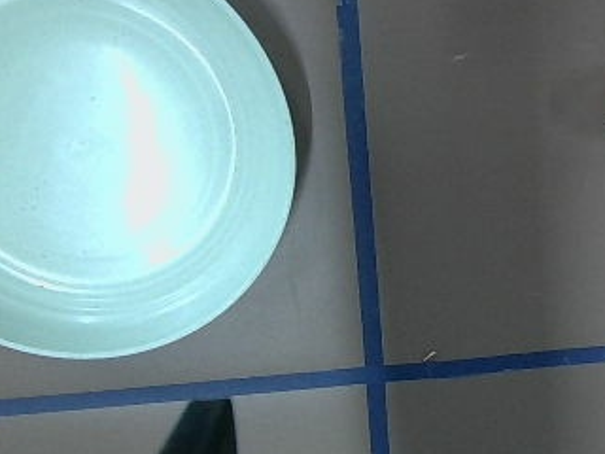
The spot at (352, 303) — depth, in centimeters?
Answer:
46
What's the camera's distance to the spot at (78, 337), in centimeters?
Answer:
45
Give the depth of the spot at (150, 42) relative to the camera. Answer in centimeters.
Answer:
41
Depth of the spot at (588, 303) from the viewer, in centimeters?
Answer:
45
